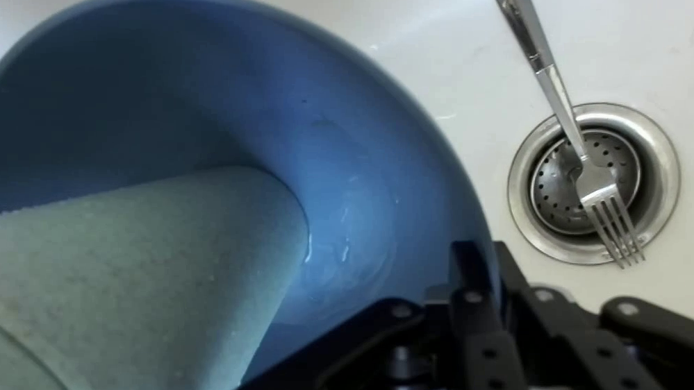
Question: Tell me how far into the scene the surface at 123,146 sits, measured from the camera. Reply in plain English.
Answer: I'd estimate 20.1 centimeters.

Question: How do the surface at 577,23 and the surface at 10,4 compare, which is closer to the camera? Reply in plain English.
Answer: The surface at 577,23 is the nearer one.

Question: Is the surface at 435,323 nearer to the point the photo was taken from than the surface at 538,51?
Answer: Yes.

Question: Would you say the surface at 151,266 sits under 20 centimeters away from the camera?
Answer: Yes.

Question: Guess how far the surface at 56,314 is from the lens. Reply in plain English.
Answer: Roughly 9.5 centimeters from the viewpoint.

